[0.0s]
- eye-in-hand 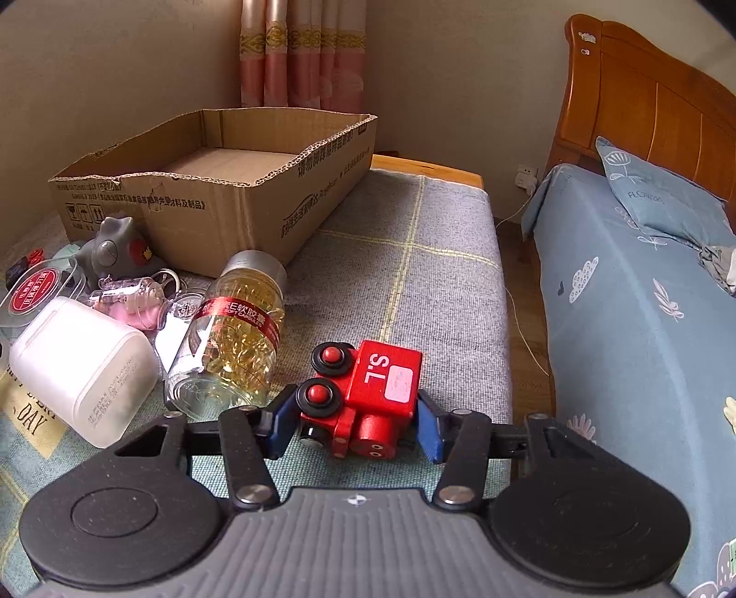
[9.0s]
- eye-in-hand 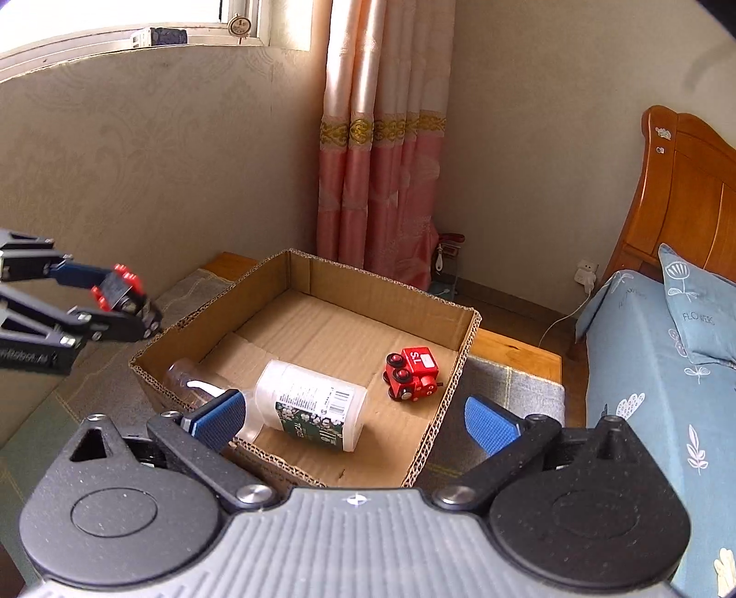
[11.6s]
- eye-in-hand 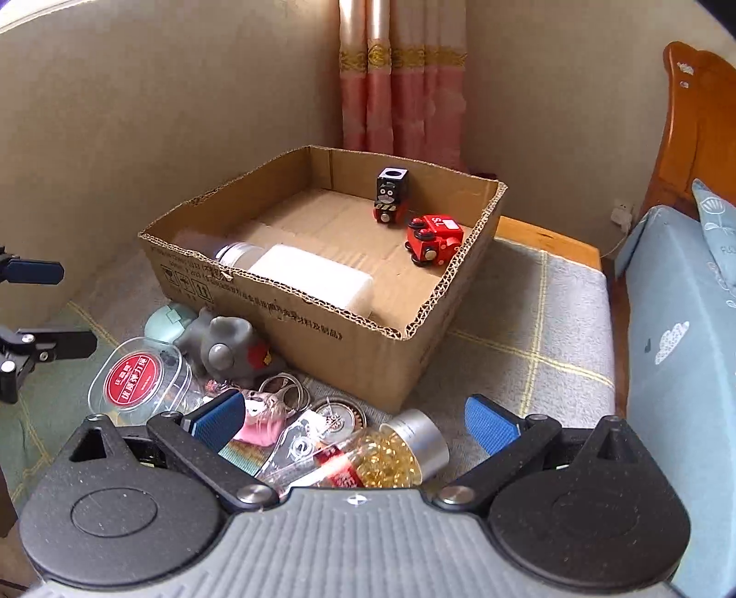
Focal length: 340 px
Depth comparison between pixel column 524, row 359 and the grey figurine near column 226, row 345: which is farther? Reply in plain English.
As for pixel column 524, row 359 and the grey figurine near column 226, row 345, the farther away is pixel column 524, row 359.

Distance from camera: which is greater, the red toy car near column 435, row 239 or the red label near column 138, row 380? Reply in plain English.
Given the red toy car near column 435, row 239 and the red label near column 138, row 380, the farther one from the lens is the red toy car.

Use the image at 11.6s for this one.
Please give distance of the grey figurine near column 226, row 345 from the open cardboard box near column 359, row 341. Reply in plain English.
The straight-line distance between the grey figurine near column 226, row 345 and the open cardboard box near column 359, row 341 is 8.7 cm.

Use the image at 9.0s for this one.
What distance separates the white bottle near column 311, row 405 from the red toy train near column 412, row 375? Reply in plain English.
The real-world distance between the white bottle near column 311, row 405 and the red toy train near column 412, row 375 is approximately 11.7 cm.

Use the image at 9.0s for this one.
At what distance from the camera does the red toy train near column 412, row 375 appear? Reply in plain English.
The distance between the lens and the red toy train near column 412, row 375 is 32.0 cm.

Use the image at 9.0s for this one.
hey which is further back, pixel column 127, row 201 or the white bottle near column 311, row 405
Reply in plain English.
Of pixel column 127, row 201 and the white bottle near column 311, row 405, the more remote from the camera is pixel column 127, row 201.

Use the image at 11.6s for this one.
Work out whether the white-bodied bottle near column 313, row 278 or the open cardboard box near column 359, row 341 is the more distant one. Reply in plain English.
Of the white-bodied bottle near column 313, row 278 and the open cardboard box near column 359, row 341, the more distant from the viewpoint is the white-bodied bottle.

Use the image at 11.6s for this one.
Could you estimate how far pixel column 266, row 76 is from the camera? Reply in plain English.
Pixel column 266, row 76 has a depth from the camera of 48.7 cm.

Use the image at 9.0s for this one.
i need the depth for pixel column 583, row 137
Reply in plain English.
Pixel column 583, row 137 is at a depth of 88.8 cm.

